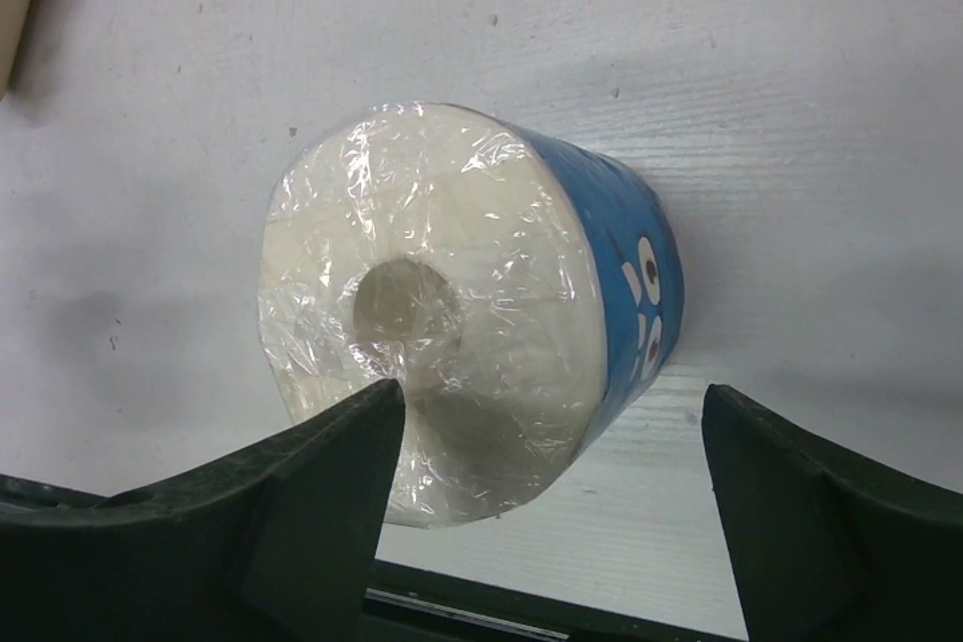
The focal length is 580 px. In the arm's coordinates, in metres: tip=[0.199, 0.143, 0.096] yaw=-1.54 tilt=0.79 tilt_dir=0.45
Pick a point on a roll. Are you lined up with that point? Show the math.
Roll: at (470, 266)
Spot straight below the gripper: (551, 391)
Offset right in the image: about -0.014 m
Offset up in the image: about 0.032 m
Image right, in the arm's axes = (cos(yaw), sin(yaw)) = (cos(-1.54), sin(-1.54)) = (0.031, -1.000)
Image up, in the arm's axes = (-sin(yaw), cos(yaw)) = (1.000, 0.031)
Move = offset right * image right + offset up * image up = -0.014 * (0.031, -1.000) + 0.032 * (1.000, 0.031) = (0.032, 0.015) m
New position = tip + move = (0.199, 0.143) + (0.032, 0.015) = (0.231, 0.158) m
Length of the move = sqrt(0.032^2 + 0.015^2) = 0.035 m
Lined up (within 0.02 m)? 0.035 >= 0.02, so no
